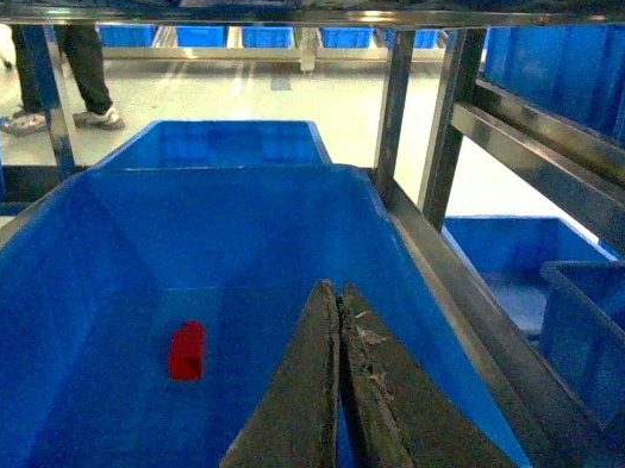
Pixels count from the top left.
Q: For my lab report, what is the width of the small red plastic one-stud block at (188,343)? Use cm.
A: 3.2
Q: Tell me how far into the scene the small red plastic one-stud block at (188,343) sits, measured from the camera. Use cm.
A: 48.1
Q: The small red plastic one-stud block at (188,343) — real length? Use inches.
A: 2.3
